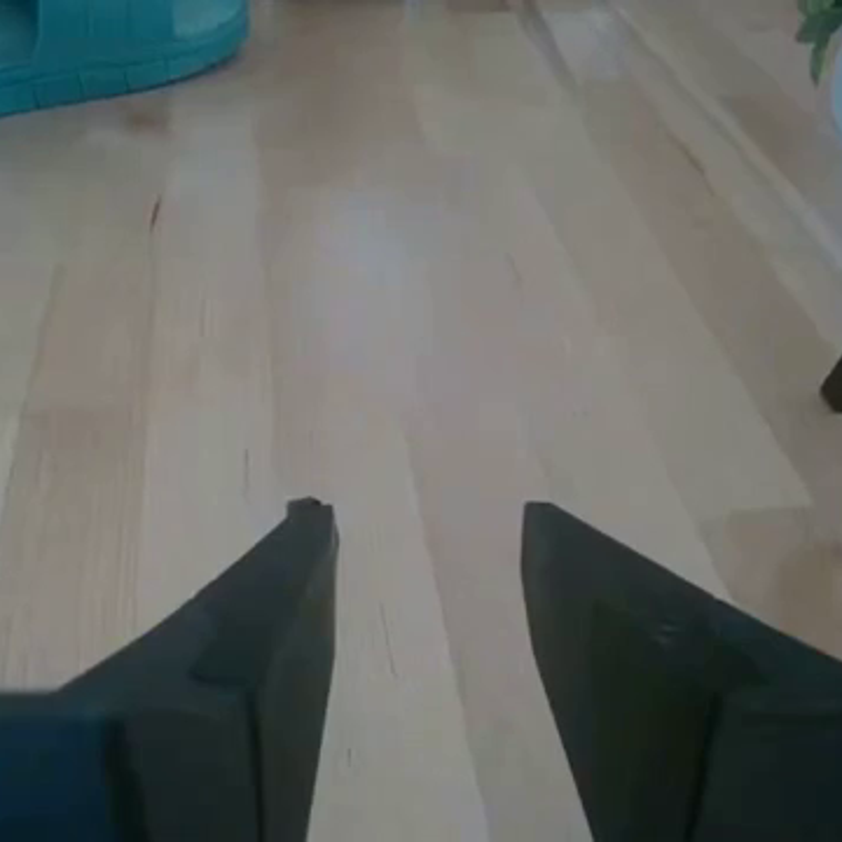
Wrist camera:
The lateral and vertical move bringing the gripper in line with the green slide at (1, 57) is 20.9 cm left and 9.8 cm up.
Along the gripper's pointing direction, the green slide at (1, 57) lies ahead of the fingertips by 36.3 cm.
